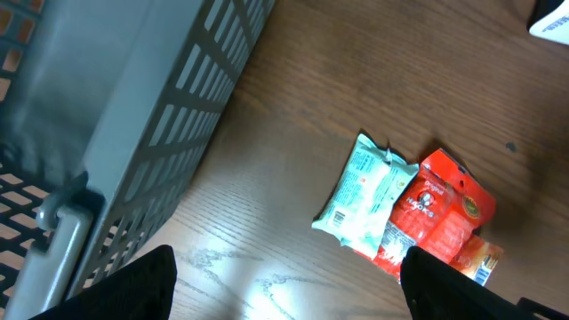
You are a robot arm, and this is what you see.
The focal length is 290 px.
1. Which way should I jog the tool to line it up with the package located at 378,174, left or right?
Right.
2. Would the white barcode scanner remain out ahead of the end effector after it moves 30 in forward? Reply YES or NO.
NO.
3. What distance along the pointing axis separates the jaws from the package located at 378,174, in inches?
9.1 in.
4. is the white barcode scanner on the gripper's right side
Reply YES or NO.
YES.
5. To aim at the white barcode scanner, must I shift up or down in what my camera sees?
Up.
